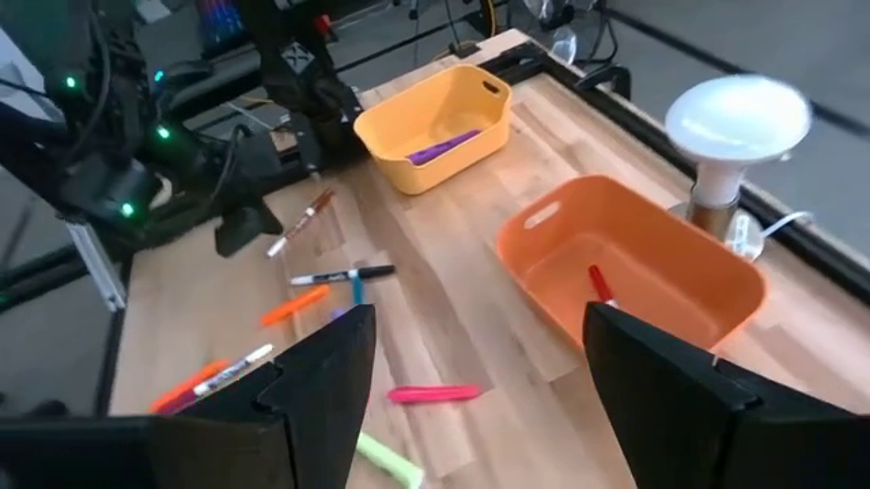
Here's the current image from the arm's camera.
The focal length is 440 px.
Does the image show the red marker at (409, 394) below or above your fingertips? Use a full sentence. In the image, the red marker at (409, 394) is below the fingertips.
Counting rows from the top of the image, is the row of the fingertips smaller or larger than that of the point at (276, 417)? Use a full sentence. The row number is smaller for the fingertips.
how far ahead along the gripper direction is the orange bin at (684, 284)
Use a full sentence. Moving straight along its axis, the tool tip reaches the level of the orange bin at (684, 284) after 27.9 centimetres.
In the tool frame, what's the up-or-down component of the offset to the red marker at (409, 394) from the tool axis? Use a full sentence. To line the gripper up with the red marker at (409, 394) in its own frame, it must move 22.3 centimetres down.
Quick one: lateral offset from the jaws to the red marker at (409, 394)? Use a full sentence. Relative to the jaws, the side-to-side position of the red marker at (409, 394) is 4.3 centimetres left.
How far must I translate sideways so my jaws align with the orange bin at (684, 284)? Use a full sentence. The left-right offset of the orange bin at (684, 284) with respect to the end effector is 21.5 centimetres right.
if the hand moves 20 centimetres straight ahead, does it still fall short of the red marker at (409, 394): Yes
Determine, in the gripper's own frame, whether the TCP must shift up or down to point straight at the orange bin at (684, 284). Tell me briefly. It's down in the gripper's frame.
